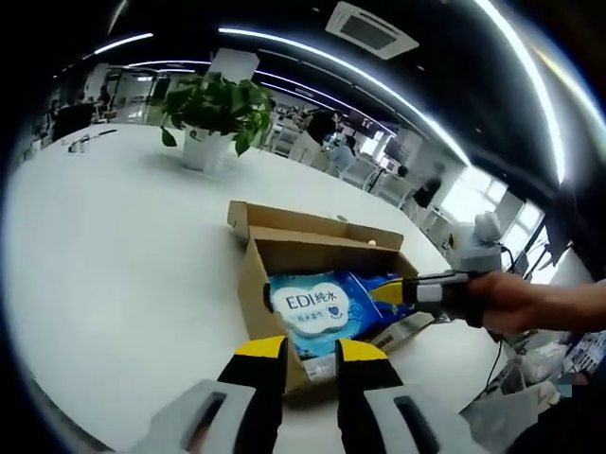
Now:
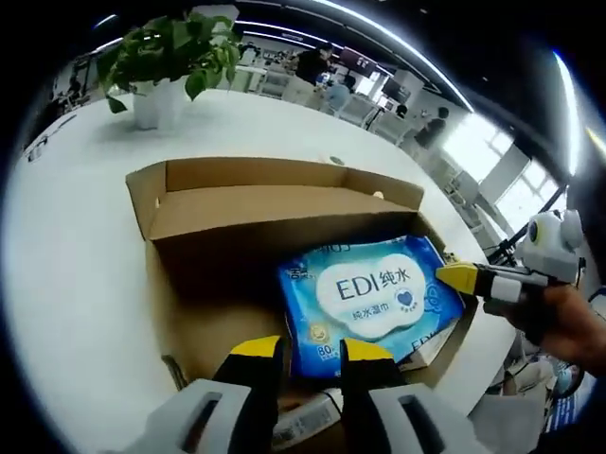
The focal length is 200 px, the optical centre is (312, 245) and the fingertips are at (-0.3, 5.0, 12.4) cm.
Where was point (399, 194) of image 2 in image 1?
[386, 240]
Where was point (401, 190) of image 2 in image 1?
[388, 238]
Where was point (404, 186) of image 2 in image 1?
[390, 235]
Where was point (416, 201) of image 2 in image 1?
[397, 245]
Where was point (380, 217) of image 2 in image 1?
[371, 253]
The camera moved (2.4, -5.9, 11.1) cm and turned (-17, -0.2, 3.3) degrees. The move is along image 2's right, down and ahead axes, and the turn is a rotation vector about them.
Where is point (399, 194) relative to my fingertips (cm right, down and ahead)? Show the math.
Match in image 1: (386, 240)
Lens distortion: too large to triangulate
Depth by eye: about 27.0 cm
Right of the camera: about 12.9 cm
Down from the camera: about -7.6 cm
From the fingertips = (right, down, depth) - fingertips = (12.9, -7.6, 27.0) - (-0.3, 5.0, 12.4) = (13.2, -12.6, 14.6) cm
Between the fingers? no
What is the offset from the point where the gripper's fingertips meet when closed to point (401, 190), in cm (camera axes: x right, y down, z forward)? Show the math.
Match in image 1: (388, 238)
Lens distortion: too large to triangulate
Depth by eye: about 26.9 cm
Right of the camera: about 13.2 cm
Down from the camera: about -8.2 cm
From the fingertips = (right, down, depth) - fingertips = (13.2, -8.2, 26.9) - (-0.3, 5.0, 12.4) = (13.5, -13.2, 14.5) cm
Between the fingers? no
